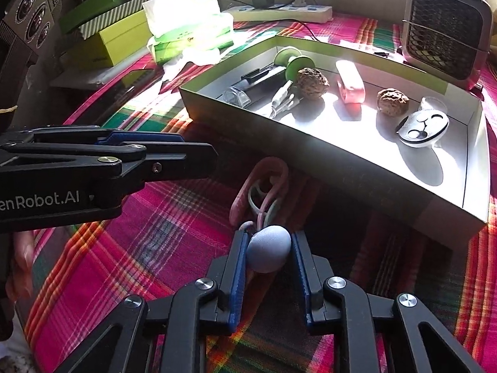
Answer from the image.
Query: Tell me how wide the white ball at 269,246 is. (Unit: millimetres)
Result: 19
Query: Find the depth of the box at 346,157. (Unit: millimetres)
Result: 121
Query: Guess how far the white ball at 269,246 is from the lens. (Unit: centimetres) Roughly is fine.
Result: 11
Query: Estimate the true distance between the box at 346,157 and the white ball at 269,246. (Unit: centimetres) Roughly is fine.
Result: 6
